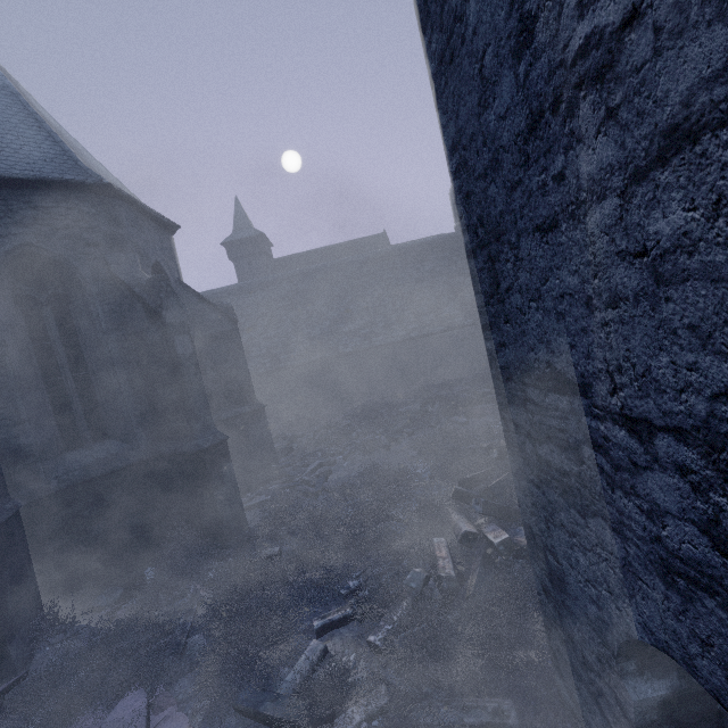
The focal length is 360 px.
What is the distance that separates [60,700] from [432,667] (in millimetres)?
4332

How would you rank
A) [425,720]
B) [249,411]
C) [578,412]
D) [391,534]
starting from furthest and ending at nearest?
[249,411], [391,534], [425,720], [578,412]

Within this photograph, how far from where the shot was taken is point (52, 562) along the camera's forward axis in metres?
5.84

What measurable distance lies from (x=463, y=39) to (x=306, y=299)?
21.7 m

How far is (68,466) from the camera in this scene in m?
6.37

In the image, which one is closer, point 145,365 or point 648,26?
point 648,26

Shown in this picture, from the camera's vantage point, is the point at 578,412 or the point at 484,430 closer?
the point at 578,412

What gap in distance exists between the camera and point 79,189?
21.9 feet

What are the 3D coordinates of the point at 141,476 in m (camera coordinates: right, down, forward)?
(-4.17, 2.10, 6.82)

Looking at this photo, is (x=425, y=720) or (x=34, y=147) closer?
(x=425, y=720)

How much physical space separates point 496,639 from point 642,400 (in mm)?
3786

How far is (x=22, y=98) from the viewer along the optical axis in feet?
24.4

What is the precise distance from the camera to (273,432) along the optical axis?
607 inches

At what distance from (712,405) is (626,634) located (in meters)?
1.59

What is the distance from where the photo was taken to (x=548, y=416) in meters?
2.26

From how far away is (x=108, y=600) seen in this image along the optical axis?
6133mm

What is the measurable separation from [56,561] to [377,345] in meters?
15.5

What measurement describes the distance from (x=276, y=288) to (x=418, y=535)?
21649 mm

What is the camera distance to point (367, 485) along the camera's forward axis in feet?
29.2

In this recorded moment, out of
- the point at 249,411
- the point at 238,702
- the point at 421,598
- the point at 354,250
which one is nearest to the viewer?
the point at 238,702

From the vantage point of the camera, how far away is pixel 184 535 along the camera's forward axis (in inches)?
274

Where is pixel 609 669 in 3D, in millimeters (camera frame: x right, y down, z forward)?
(1520, 1894, 2258)

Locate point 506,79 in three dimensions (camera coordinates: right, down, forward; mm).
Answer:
(731, -1459, 1863)
